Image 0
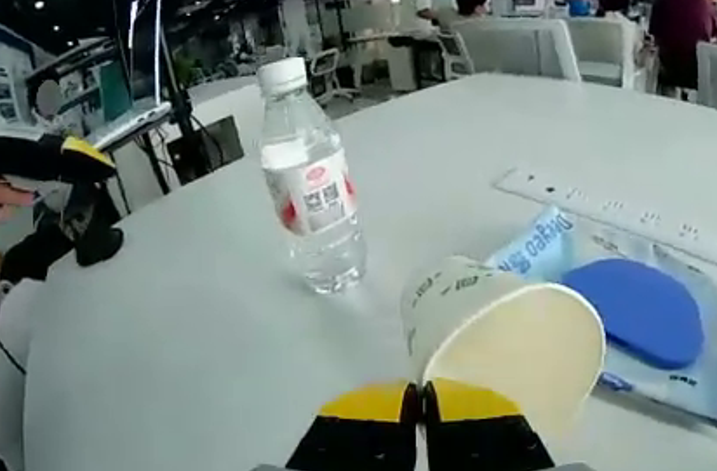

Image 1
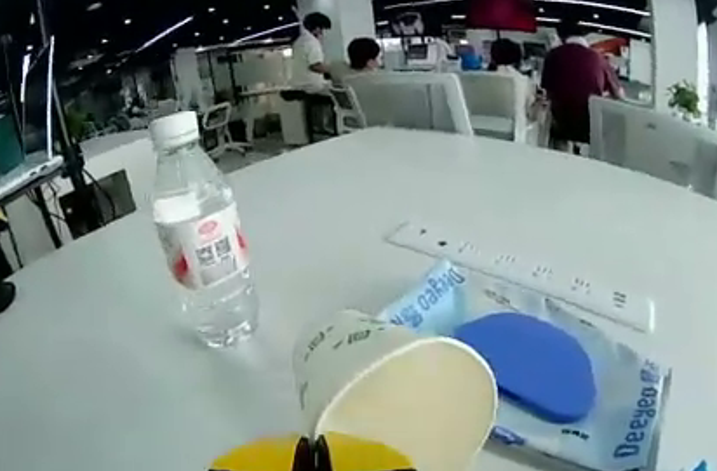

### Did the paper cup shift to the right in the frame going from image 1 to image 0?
Yes

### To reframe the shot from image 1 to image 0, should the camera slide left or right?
Left

